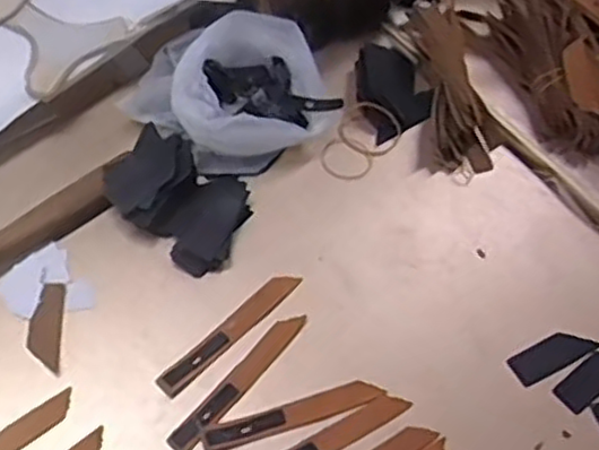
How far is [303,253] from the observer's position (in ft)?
1.885

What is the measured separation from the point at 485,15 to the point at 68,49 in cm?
34.6

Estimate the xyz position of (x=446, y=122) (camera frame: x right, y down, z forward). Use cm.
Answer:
(11.3, -7.9, 62.6)

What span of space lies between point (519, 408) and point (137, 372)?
0.836ft

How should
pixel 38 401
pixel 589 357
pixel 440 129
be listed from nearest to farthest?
pixel 38 401 < pixel 589 357 < pixel 440 129

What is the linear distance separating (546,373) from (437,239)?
12.2 cm

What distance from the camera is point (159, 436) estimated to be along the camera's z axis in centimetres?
49.0

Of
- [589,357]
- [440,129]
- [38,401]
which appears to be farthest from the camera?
[440,129]

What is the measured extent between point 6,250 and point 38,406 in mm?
116

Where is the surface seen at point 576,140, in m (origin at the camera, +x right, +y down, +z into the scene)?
(0.210, -0.063, 0.623)

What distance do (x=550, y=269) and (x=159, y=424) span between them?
0.299m

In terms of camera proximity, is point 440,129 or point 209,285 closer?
point 209,285

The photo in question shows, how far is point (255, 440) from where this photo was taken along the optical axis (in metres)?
0.496

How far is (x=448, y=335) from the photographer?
548 mm

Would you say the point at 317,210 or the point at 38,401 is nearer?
the point at 38,401

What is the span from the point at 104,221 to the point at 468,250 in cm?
26.8

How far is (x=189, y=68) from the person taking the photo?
1.922 ft

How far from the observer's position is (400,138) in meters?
0.635

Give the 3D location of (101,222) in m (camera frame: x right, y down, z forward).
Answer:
(-0.146, -0.002, 0.566)

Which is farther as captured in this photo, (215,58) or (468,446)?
(215,58)

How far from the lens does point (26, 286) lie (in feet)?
1.751

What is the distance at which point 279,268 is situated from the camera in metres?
0.566

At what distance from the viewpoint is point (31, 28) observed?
610 millimetres
